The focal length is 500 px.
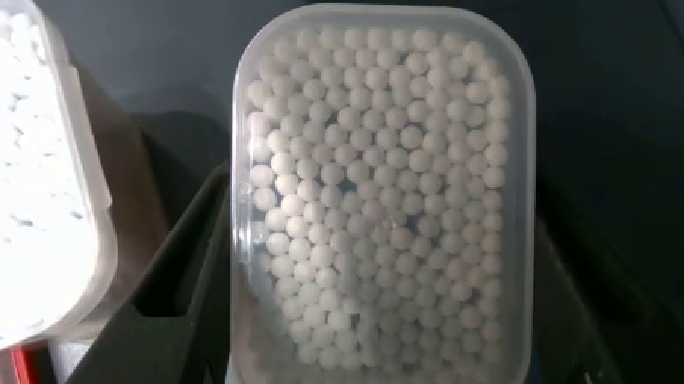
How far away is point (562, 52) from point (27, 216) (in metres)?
0.212

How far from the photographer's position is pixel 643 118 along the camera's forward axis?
212mm

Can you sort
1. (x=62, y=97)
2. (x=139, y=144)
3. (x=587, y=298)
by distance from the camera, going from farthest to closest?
(x=139, y=144) → (x=62, y=97) → (x=587, y=298)

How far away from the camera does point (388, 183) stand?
10.0 centimetres

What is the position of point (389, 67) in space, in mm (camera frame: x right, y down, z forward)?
(9, -25, 102)

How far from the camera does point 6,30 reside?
0.114 m

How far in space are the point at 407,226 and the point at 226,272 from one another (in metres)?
0.037

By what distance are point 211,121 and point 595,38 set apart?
172 mm

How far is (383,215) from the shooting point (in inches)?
3.98

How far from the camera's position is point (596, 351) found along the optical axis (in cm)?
7.9

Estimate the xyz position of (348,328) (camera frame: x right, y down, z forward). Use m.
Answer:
(0.001, 0.028, 0.100)

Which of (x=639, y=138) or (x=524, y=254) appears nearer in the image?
(x=524, y=254)

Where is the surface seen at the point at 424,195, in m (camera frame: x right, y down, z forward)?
(0.016, 0.001, 0.102)

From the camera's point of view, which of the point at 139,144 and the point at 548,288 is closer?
the point at 548,288

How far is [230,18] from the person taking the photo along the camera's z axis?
21.8 cm

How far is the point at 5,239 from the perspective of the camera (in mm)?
103

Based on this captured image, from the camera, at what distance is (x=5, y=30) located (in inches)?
4.50

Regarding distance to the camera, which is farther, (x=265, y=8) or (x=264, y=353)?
(x=265, y=8)

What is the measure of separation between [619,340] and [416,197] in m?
0.042

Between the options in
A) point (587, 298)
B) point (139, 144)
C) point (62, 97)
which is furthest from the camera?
point (139, 144)

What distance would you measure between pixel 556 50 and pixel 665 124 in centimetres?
5.4

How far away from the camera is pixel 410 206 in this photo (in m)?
0.101
